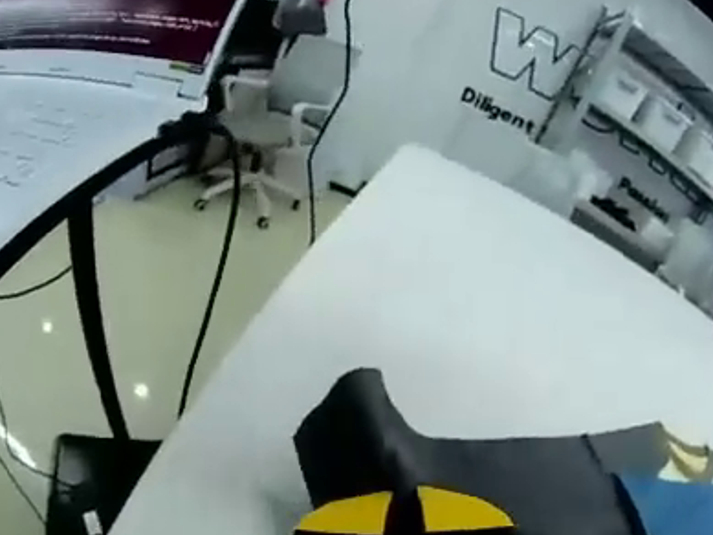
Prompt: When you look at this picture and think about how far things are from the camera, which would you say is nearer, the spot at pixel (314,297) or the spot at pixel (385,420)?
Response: spot at pixel (385,420)

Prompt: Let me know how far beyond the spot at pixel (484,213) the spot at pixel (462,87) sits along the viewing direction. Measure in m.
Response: 1.609

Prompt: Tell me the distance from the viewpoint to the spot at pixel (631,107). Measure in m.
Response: 1.610

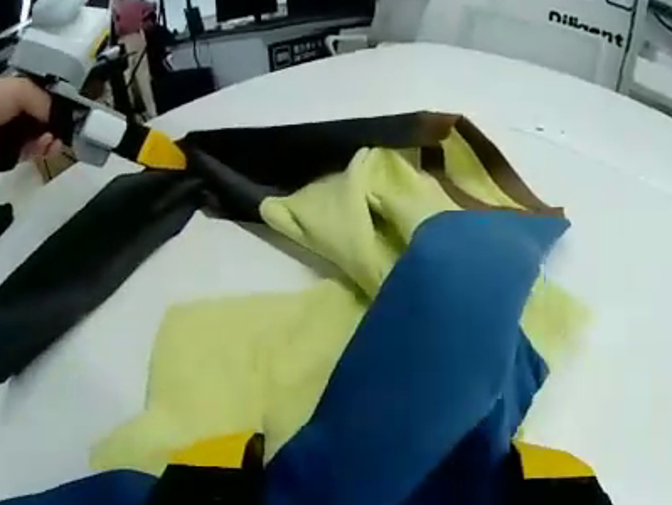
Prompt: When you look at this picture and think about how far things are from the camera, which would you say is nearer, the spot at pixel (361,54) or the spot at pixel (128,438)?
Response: spot at pixel (128,438)

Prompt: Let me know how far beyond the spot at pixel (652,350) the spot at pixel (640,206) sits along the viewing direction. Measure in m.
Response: 0.100

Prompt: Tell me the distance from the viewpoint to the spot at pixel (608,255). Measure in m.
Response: 0.179

